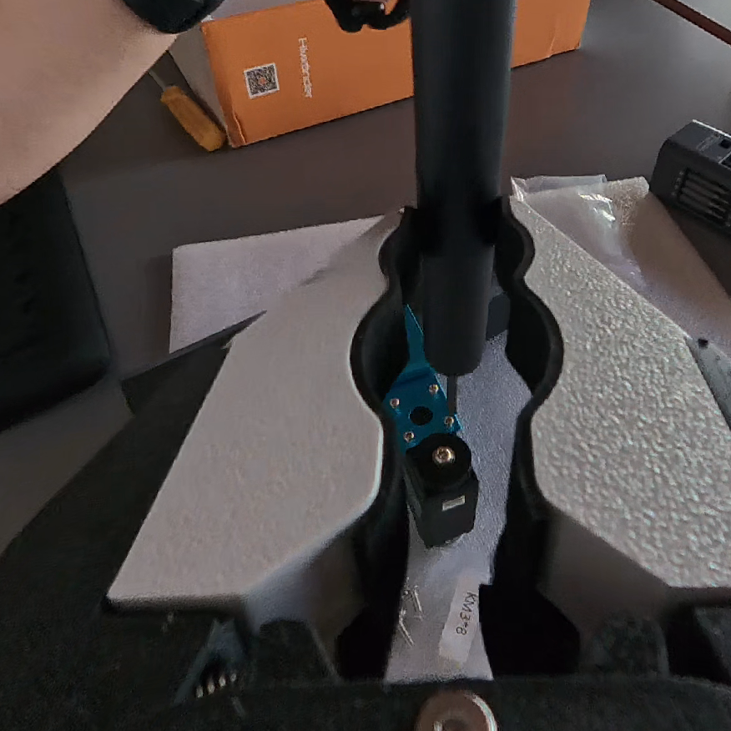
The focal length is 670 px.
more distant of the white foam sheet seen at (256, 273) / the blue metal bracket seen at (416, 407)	The white foam sheet.
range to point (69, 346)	323 mm.
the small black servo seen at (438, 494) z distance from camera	227 mm.
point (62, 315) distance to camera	333 mm.
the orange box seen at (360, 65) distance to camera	418 mm.
